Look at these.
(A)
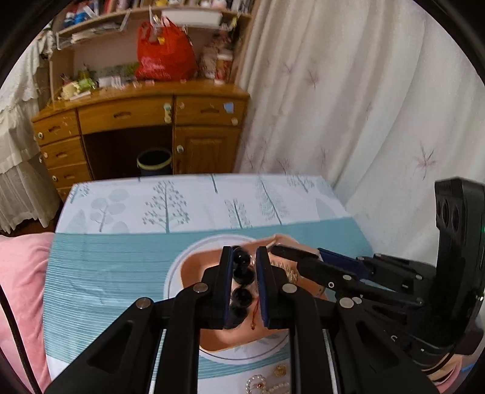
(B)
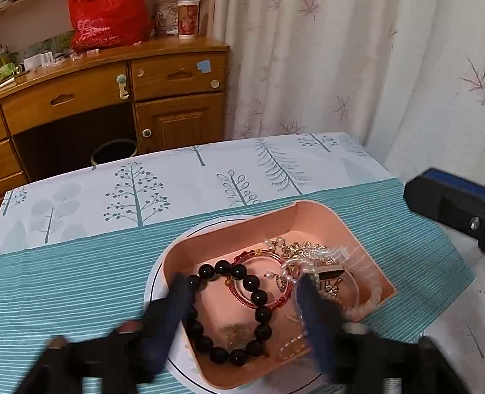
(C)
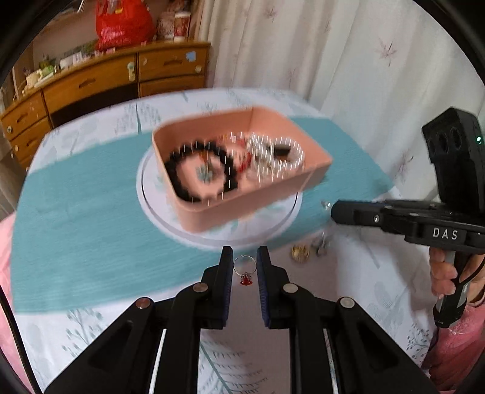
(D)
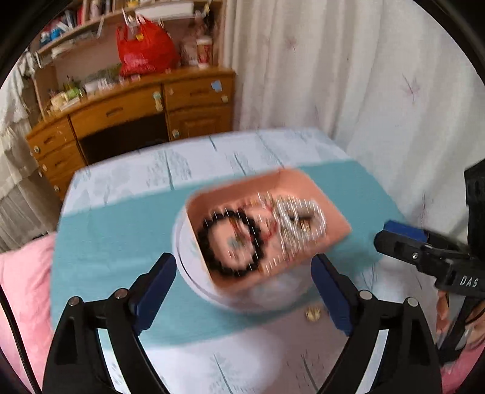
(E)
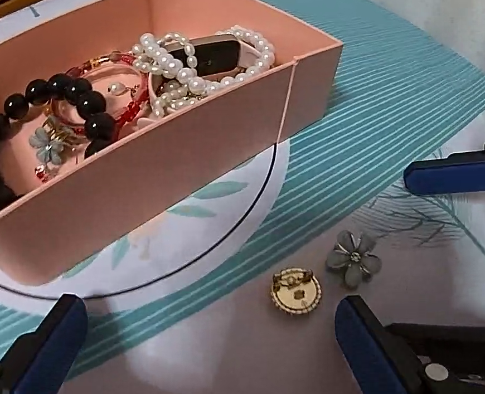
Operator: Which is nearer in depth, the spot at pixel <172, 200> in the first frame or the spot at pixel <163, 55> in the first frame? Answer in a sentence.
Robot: The spot at pixel <172, 200> in the first frame is closer.
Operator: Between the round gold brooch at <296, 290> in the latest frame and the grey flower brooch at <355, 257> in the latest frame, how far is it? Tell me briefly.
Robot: Around 3.1 cm.
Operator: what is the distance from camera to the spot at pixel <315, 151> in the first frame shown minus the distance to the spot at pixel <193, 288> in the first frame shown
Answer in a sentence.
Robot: It's 47.7 cm farther away.
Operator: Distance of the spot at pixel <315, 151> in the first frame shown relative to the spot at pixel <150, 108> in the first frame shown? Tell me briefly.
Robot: Somewhere around 70.1 cm.
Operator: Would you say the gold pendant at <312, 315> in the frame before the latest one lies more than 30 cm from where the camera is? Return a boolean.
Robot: False
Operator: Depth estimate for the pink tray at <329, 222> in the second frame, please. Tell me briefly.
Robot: Somewhere near 25.1 cm.
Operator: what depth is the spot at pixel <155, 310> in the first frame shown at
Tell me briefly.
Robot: Looks like 6.7 cm.
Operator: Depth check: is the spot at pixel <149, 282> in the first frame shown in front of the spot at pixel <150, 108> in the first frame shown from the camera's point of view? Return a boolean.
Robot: True
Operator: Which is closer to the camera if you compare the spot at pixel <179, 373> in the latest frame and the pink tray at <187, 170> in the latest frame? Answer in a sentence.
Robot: The spot at pixel <179, 373> in the latest frame is the nearer one.
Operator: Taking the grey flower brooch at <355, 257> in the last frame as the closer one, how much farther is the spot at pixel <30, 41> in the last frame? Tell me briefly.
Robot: 2.1 cm farther.
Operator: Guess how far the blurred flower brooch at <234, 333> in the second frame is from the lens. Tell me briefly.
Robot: Somewhere near 19.4 cm.
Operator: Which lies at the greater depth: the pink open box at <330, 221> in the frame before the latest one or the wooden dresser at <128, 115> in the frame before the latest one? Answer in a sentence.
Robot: The wooden dresser is the farther one.
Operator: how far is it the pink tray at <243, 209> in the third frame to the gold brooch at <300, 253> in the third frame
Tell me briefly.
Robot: About 7.1 cm.
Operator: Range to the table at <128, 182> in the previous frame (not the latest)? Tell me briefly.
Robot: Around 29.4 cm.
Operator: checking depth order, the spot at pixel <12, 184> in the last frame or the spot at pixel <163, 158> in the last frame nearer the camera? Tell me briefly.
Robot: the spot at pixel <163, 158> in the last frame
